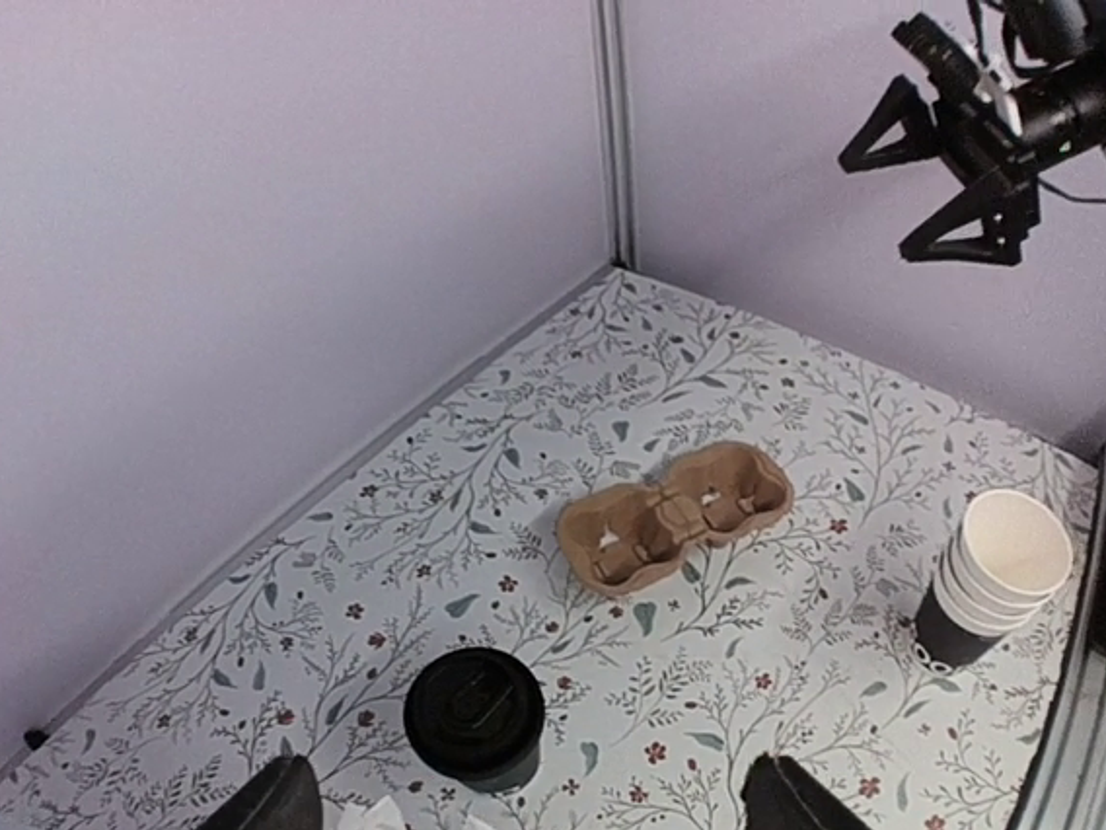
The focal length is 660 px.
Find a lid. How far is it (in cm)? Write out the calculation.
Pixel: (478, 702)
Edge pixels: (405, 713), (544, 713)
Size in pixels = 544 − 405 = 139 px
True size ≈ 8.5 cm
Distance = focal length × true size / size in pixels = 660 × 8.5 / 139 = 40.4 cm
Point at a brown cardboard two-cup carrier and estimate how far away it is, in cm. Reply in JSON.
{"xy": [624, 536], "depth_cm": 59.8}
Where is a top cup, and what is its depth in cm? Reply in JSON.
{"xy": [1017, 546], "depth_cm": 38.8}
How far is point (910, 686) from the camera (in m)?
0.46
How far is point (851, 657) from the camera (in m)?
0.49
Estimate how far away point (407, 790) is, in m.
0.46
